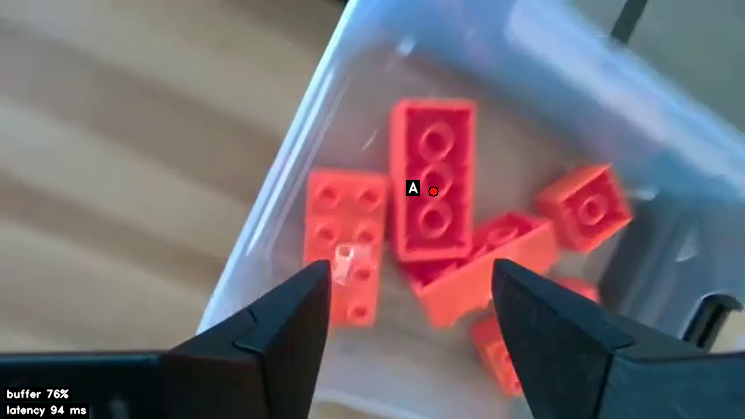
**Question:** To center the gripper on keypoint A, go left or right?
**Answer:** Easy: right.

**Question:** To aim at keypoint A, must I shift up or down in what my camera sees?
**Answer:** Needs to go up.

